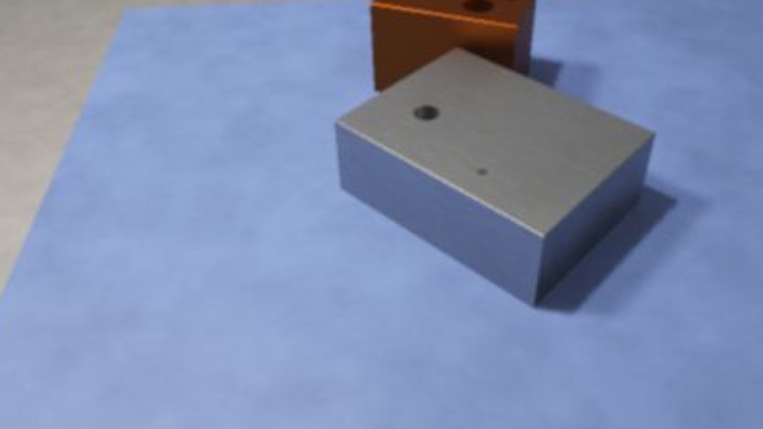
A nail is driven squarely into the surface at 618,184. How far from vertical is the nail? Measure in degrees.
90
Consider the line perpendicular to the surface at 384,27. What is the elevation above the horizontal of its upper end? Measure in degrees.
0
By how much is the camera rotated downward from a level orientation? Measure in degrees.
42
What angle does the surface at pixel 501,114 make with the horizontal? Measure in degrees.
0
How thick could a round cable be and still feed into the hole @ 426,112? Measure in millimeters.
17
